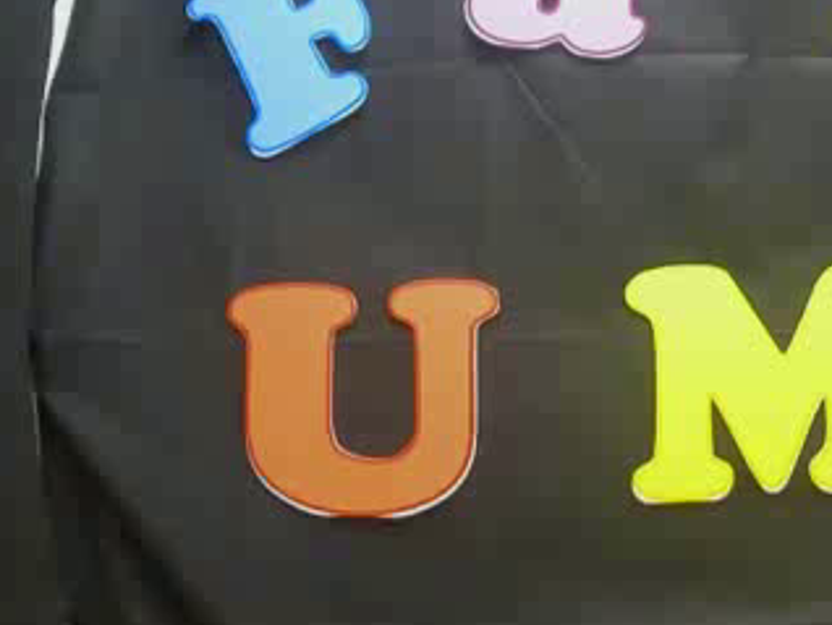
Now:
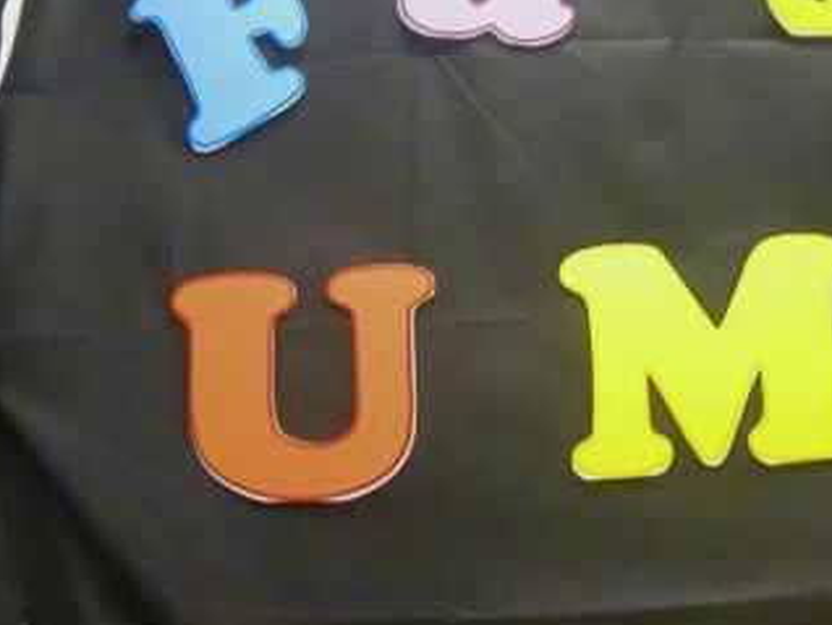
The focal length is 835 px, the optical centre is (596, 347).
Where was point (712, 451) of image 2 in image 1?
[773, 477]
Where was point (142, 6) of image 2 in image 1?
[199, 4]
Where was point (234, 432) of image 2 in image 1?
[290, 445]
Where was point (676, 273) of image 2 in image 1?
[743, 295]
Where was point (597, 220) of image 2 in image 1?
[665, 240]
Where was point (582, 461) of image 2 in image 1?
[642, 484]
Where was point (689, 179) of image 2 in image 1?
[759, 199]
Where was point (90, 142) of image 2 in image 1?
[145, 143]
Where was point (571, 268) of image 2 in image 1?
[637, 288]
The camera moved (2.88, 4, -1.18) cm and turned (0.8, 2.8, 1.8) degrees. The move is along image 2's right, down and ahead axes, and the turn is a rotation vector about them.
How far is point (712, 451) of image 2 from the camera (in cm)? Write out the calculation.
Same point in image 1: (773, 477)
Lens distortion: too large to triangulate
Depth ≈ 91.8 cm
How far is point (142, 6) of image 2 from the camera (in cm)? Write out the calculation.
Same point in image 1: (199, 4)
Lens distortion: too large to triangulate
Depth ≈ 92.3 cm
